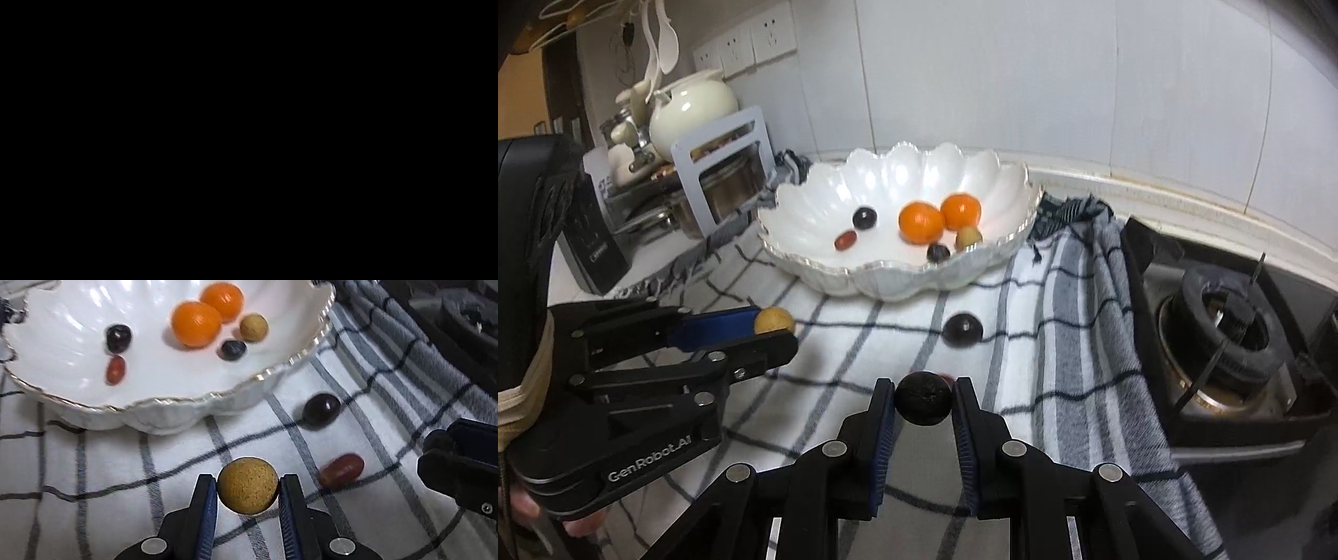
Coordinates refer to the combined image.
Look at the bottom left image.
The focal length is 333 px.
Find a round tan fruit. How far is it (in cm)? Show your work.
Position in the image: (248, 485)
Opposite edges: (248, 456), (248, 517)
Apparent size = 517 − 456 = 61 px
Physical size ≈ 2.2 cm
Depth = focal length × physical size / apparent size = 333 × 2.2 / 61 = 12.0 cm
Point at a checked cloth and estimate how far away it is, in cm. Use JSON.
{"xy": [111, 523], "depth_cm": 18.9}
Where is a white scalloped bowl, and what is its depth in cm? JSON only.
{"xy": [78, 307], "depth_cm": 30.7}
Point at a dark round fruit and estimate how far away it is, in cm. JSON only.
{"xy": [321, 409], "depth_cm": 23.6}
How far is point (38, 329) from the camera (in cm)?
25.9
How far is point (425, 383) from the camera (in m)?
0.26
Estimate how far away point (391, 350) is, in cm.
29.3
